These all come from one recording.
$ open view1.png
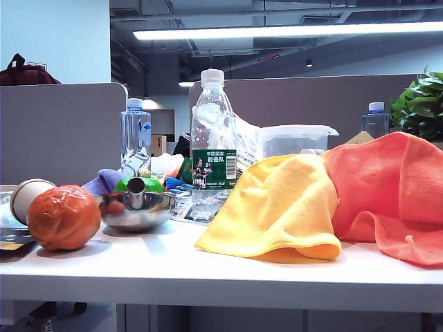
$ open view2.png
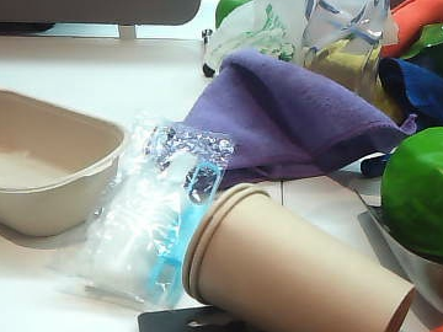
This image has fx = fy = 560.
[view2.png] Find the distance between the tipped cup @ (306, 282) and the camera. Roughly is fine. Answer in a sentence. The range from the camera to the tipped cup @ (306, 282) is 26cm.
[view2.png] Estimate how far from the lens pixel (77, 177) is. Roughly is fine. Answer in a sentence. Relative to the camera, pixel (77, 177) sits at a depth of 35cm.
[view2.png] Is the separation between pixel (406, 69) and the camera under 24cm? no
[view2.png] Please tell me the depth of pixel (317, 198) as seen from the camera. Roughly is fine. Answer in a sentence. Pixel (317, 198) has a depth from the camera of 42cm.
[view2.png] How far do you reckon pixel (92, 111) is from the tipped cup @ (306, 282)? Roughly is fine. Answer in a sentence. The segment joining pixel (92, 111) and the tipped cup @ (306, 282) has a length of 37cm.
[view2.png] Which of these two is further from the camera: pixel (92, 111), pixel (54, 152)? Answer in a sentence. As for pixel (92, 111) and pixel (54, 152), the farther away is pixel (92, 111).
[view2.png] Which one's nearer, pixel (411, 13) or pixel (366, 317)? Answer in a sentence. Of the two, pixel (411, 13) and pixel (366, 317), the one nearest the camera is pixel (366, 317).
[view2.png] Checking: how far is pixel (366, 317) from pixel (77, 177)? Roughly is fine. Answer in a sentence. Taking depth into account, pixel (366, 317) and pixel (77, 177) are 20cm apart.
